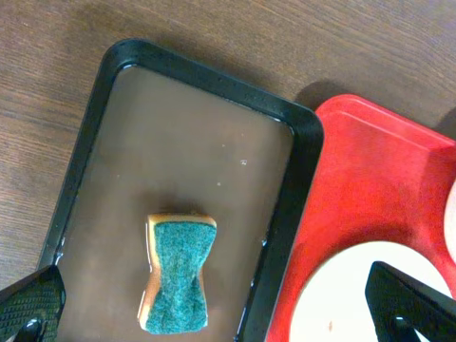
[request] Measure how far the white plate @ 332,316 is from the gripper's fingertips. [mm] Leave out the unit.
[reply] 279
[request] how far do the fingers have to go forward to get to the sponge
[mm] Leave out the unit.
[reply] 98
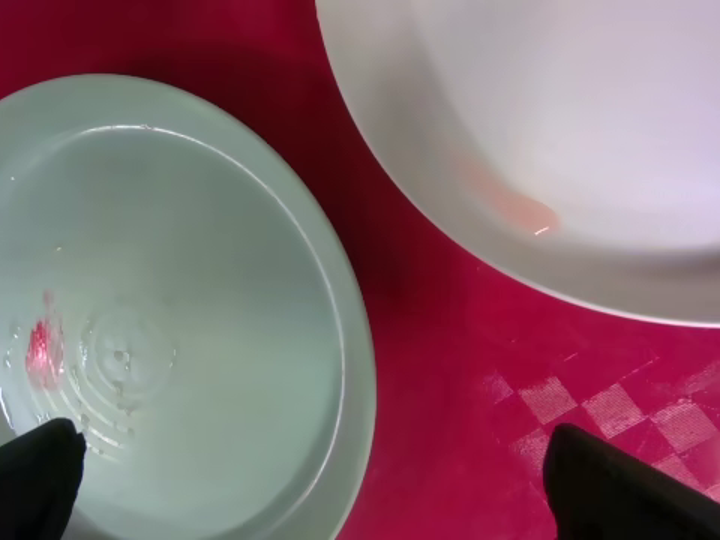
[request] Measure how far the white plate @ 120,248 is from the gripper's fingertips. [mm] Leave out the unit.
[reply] 113
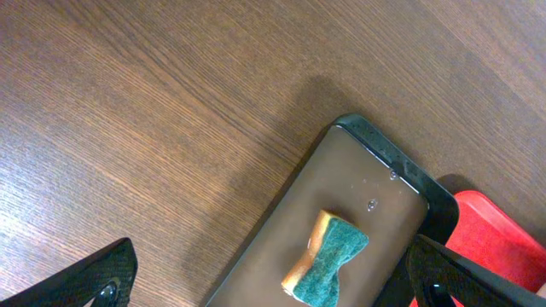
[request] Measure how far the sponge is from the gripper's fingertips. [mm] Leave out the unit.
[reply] 204
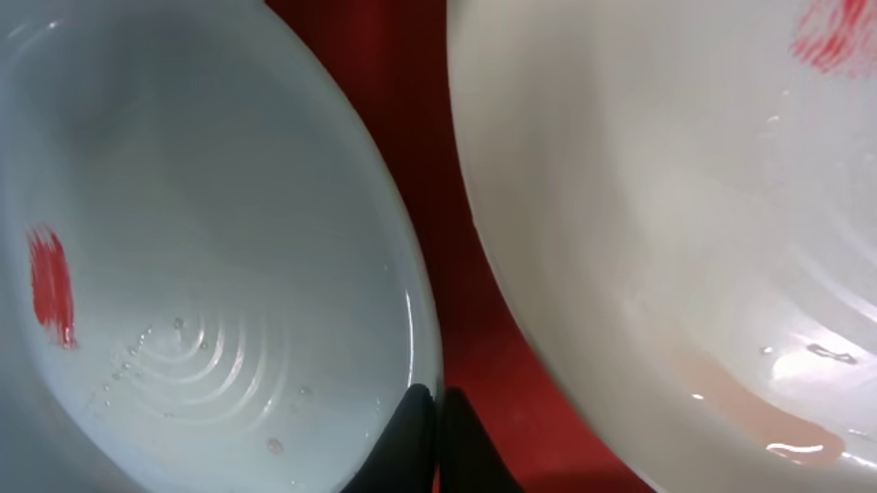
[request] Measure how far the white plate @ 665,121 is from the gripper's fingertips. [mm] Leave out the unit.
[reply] 70
